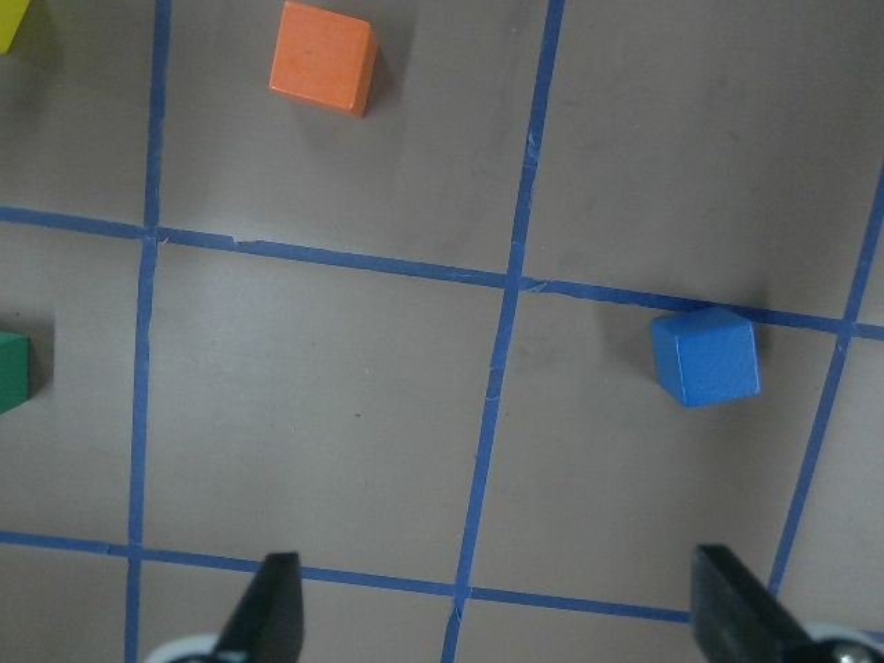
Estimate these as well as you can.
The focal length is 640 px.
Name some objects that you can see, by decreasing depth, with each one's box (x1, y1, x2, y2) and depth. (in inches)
- green cube: [0, 332, 29, 414]; 16.9 in
- blue cube: [652, 308, 761, 407]; 15.7 in
- orange cube: [269, 0, 377, 116]; 14.2 in

